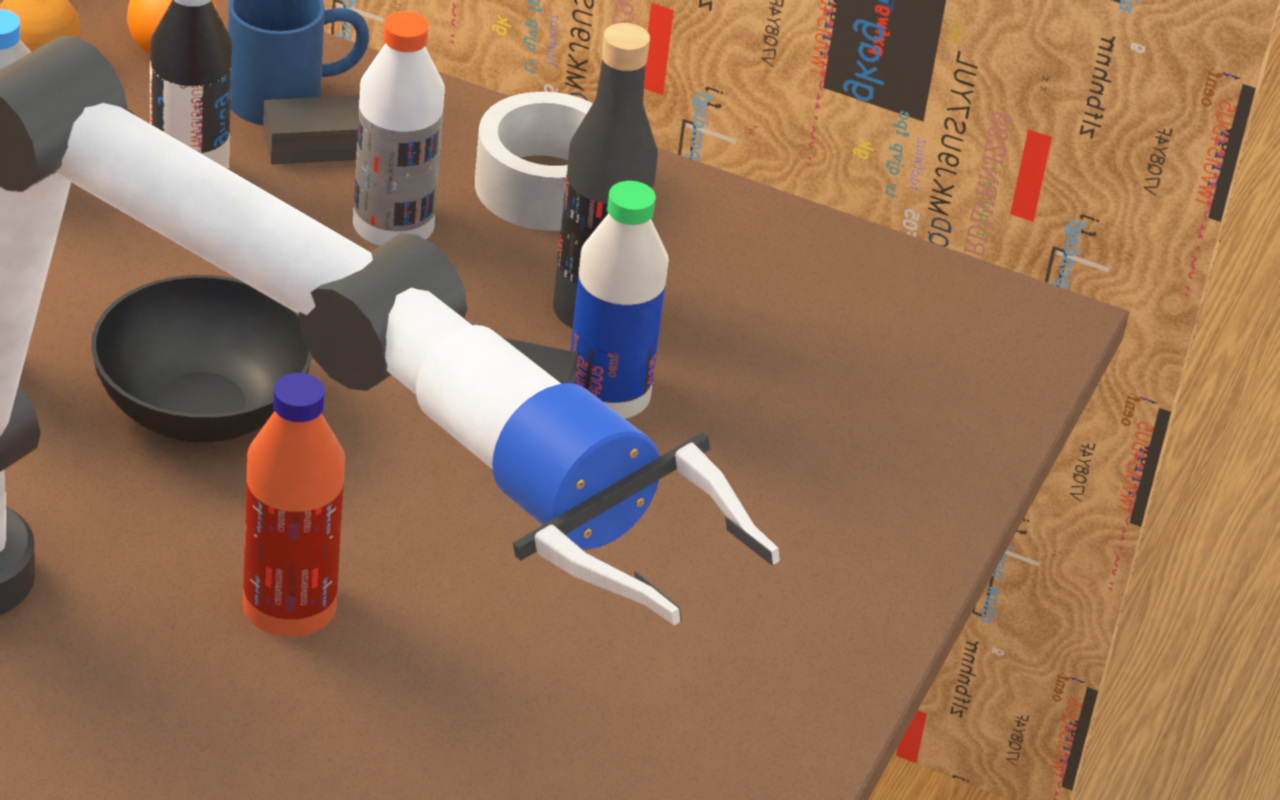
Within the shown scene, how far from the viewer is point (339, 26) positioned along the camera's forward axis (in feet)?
9.84

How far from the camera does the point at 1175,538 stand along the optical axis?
349.9cm

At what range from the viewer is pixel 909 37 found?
2759 mm

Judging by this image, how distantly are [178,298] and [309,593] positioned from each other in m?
0.29

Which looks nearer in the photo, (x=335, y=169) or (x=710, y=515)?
(x=710, y=515)

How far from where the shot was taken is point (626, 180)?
232.9 centimetres

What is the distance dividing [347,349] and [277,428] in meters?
0.21

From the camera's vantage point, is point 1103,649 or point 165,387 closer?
point 165,387

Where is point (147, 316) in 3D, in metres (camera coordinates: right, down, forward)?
(-0.330, -0.056, 2.334)

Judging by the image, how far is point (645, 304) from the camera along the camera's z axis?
90.13 inches

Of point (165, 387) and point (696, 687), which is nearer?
point (696, 687)

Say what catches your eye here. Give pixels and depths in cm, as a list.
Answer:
- mug [284,51]: 251.7 cm
- bottle [399,135]: 240.1 cm

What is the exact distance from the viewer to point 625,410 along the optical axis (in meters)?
2.35

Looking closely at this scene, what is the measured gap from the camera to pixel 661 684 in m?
2.17

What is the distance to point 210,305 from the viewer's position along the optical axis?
234.8 cm

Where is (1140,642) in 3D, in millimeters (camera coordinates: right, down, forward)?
(485, 235, 3380)

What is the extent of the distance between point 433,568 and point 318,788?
0.670 ft

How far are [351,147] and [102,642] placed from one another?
523mm
